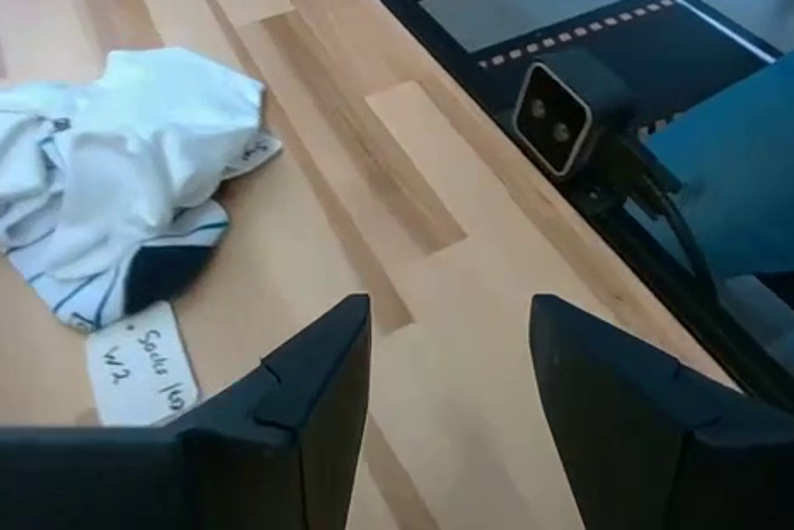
camera image wise should i go up or down to be aiming at the handwritten tag at [140, 367]
=> down
How far are you from the garment at [75, 171]? Measure from the fingertips.
=> 19.0 cm
how much further does the gripper need to advance to be level with the handwritten tag at [140, 367]
=> 8.8 cm
What's the sideways correction so the jaws line up with the handwritten tag at [140, 367]?
=> left by 11.3 cm
